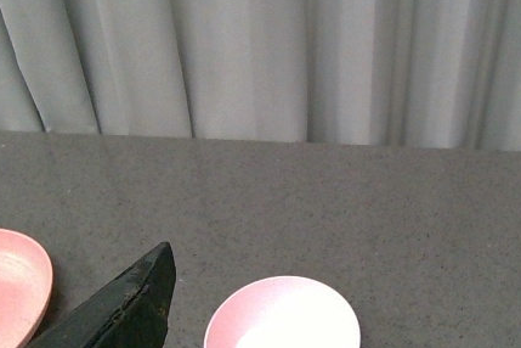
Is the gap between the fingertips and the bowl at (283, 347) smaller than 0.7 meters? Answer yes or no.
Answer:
Yes
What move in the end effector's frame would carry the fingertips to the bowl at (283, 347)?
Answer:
0.043 meters to the left / 0.290 meters down / 0.198 meters forward
